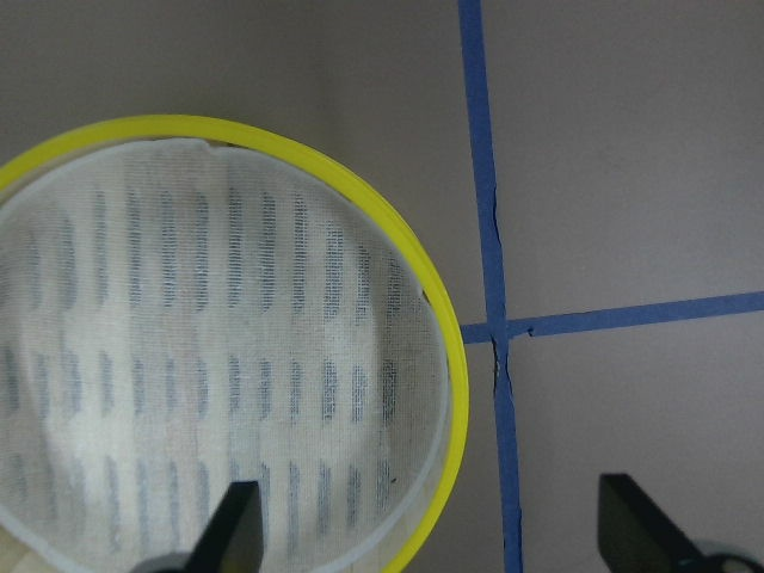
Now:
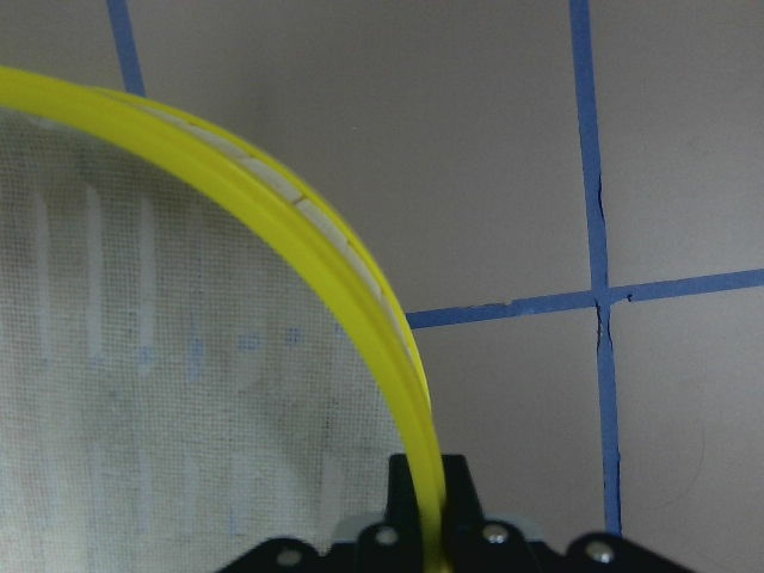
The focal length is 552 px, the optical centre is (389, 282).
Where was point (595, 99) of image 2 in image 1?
[488, 101]
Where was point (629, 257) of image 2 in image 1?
[530, 285]
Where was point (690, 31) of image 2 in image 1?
[599, 24]
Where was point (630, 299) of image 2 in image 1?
[531, 333]
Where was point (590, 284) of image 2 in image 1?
[485, 316]
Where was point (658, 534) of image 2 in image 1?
out of view
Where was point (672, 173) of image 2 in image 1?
[579, 190]
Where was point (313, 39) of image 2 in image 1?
[150, 19]
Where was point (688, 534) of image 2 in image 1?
out of view
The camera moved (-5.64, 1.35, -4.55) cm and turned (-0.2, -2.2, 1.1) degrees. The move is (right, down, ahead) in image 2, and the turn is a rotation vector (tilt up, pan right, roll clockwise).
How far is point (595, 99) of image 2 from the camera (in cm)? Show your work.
Match in image 1: (488, 101)
Lens distortion: small
Without the rotation = (488, 101) rotated by (0.2, 2.2, -1.1) degrees = (507, 95)
Shift in x = 507 - 595 = -88 px
Pixels from centre = 507 - 389 = 118 px
Depth = (focal length * move right - pixels from centre * move ahead) / shift = (552 * (-5.64) - 118 * (-4.55)) / (-88) = (-3113.28 - (-536.9)) / (-88) = -2576.38 / (-88) = 29.3 cm
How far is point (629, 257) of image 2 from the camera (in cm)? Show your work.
Match in image 1: (530, 285)
Lens distortion: small
Without the rotation = (530, 285) rotated by (0.2, 2.2, -1.1) degrees = (553, 280)
Shift in x = 553 - 629 = -76 px
Pixels from centre = 553 - 389 = 164 px
Depth = (focal length * move right - pixels from centre * move ahead) / shift = (552 * (-5.64) - 164 * (-4.55)) / (-76) = (-3113.28 - (-746.2)) / (-76) = -2367.08 / (-76) = 31.1 cm
